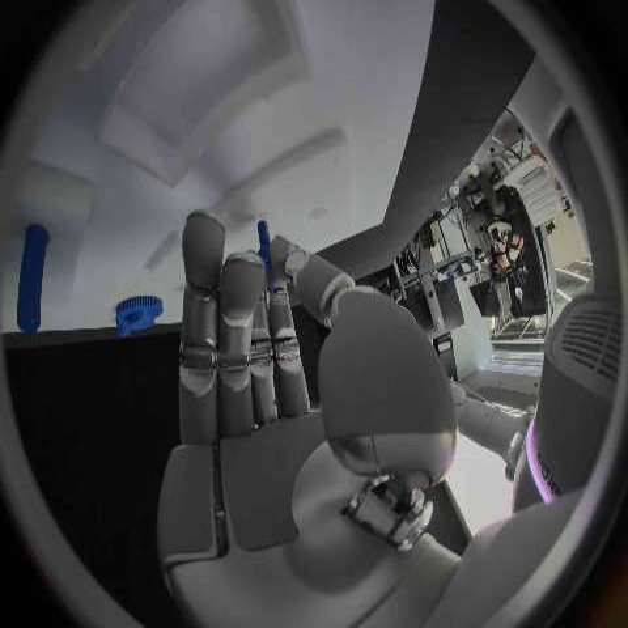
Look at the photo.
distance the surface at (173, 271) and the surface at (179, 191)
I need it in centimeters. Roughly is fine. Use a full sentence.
Measured in 3D, the distance from the surface at (173, 271) to the surface at (179, 191) is 9 centimeters.
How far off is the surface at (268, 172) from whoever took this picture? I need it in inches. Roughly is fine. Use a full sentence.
The camera is separated from the surface at (268, 172) by 4 inches.
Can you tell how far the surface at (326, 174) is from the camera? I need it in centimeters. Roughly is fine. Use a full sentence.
In camera coordinates, the surface at (326, 174) has a depth of 11 centimeters.
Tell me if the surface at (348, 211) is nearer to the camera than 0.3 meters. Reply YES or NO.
YES
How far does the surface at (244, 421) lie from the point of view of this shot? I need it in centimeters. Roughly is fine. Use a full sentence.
The surface at (244, 421) sits 8 centimeters from the camera.
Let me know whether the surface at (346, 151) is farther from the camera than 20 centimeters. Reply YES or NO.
NO
